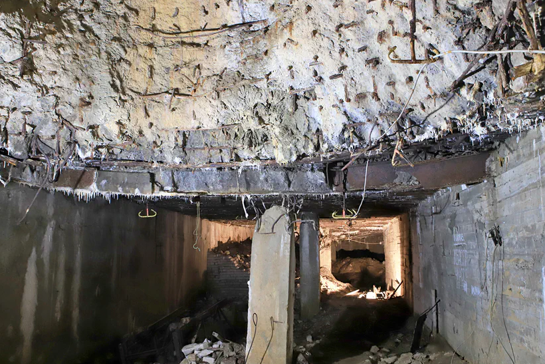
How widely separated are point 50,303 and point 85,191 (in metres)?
1.84

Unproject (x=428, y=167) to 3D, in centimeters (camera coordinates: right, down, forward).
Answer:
(198, -19, 482)

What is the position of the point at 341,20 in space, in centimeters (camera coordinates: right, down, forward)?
(54, -125, 296)

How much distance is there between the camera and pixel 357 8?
2825 mm

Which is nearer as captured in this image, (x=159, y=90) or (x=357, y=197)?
(x=159, y=90)

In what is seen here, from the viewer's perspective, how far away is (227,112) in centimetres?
418

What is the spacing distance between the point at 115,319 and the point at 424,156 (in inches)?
247

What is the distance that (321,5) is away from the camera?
295 cm

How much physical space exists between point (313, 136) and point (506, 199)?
226 cm

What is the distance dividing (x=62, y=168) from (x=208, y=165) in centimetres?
209

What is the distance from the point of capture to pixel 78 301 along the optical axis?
6404mm

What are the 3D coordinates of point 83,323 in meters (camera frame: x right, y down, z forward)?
(-3.22, 2.40, 6.50)

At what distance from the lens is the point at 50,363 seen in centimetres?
574

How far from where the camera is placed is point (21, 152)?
4.54m

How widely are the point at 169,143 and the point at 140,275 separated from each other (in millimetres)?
4642

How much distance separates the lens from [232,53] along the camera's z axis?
12.1 ft

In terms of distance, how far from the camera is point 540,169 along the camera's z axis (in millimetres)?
3492

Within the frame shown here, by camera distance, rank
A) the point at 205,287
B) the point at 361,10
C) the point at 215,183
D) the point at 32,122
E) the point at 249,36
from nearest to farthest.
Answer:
the point at 361,10 → the point at 249,36 → the point at 32,122 → the point at 215,183 → the point at 205,287

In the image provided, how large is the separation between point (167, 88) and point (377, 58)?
211cm

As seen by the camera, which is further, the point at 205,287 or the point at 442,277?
the point at 205,287

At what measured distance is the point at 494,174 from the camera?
176 inches

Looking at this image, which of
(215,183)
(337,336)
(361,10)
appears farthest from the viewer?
(337,336)
